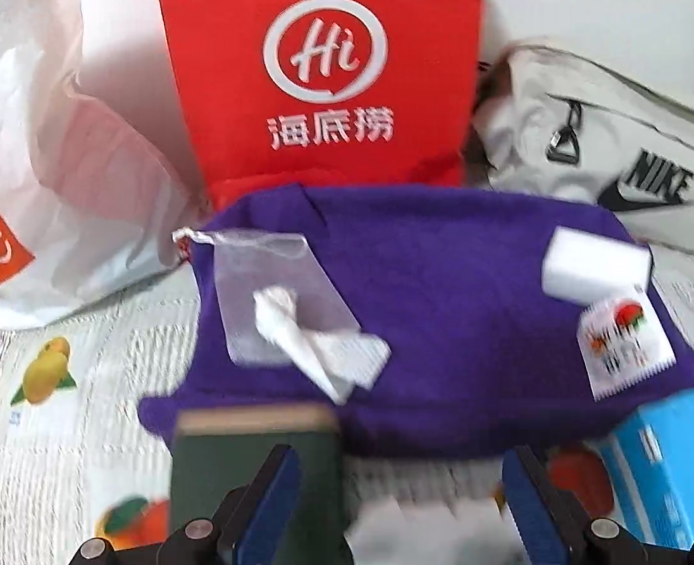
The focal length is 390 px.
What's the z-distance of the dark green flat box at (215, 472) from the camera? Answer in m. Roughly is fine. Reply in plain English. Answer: Somewhere near 0.14 m.
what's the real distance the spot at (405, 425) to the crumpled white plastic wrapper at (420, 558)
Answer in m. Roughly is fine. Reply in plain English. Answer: About 0.07 m apart.
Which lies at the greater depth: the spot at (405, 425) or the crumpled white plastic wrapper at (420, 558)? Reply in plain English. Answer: The spot at (405, 425) is farther.
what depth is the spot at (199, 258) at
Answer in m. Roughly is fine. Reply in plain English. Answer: 0.27 m, roughly.
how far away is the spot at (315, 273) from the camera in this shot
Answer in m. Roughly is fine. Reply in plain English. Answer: 0.28 m from the camera.
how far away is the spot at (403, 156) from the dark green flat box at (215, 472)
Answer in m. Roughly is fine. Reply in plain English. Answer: Straight line: 0.27 m.
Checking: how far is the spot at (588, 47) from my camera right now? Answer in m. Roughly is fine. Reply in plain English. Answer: Approximately 0.27 m.
